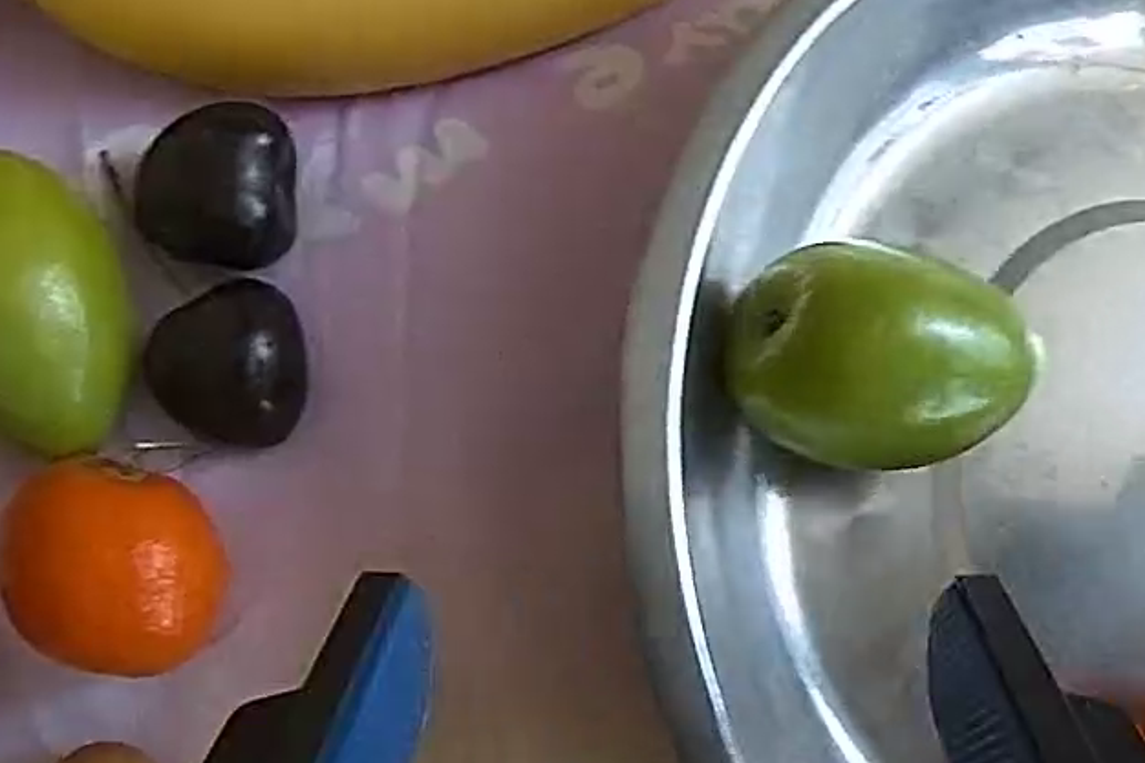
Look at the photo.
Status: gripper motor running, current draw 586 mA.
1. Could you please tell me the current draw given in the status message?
586 mA
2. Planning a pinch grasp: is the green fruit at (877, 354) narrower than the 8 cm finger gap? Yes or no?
yes
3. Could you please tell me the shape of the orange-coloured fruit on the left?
It is round, like a slightly flattened ball.
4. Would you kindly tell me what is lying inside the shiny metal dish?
A green oval fruit is lying inside the metal dish.
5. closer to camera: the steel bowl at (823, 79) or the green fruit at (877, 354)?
green fruit
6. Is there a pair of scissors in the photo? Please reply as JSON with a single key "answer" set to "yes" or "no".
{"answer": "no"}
